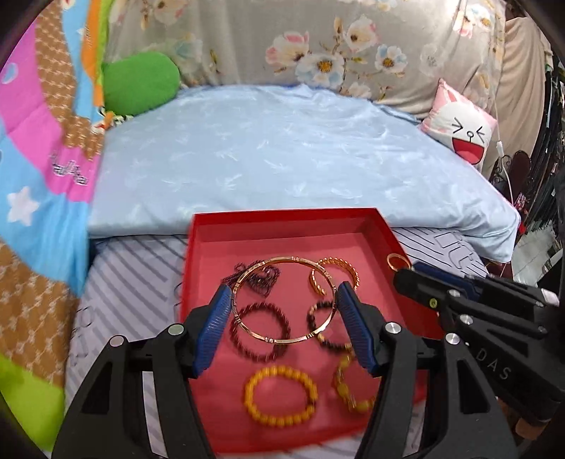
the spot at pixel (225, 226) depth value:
25.2 cm
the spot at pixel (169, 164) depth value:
32.4 cm
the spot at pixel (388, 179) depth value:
37.1 cm
